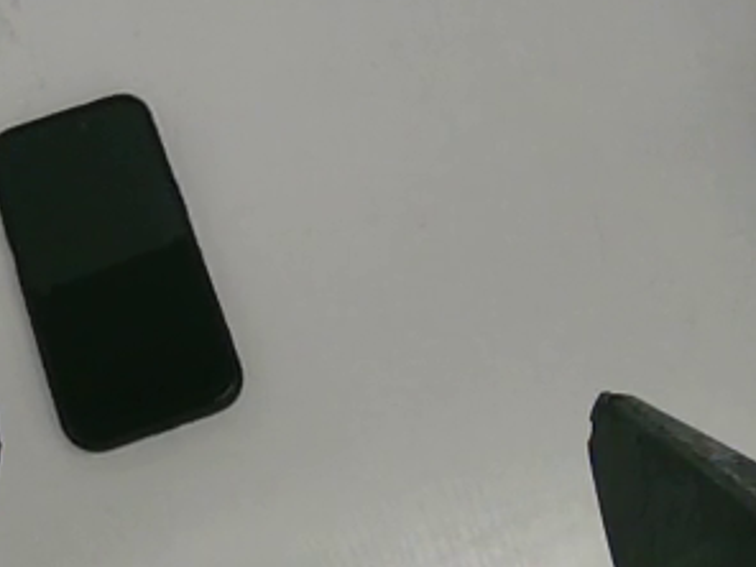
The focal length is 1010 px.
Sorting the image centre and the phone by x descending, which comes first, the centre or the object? The centre.
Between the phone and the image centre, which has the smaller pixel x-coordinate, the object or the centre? The object.
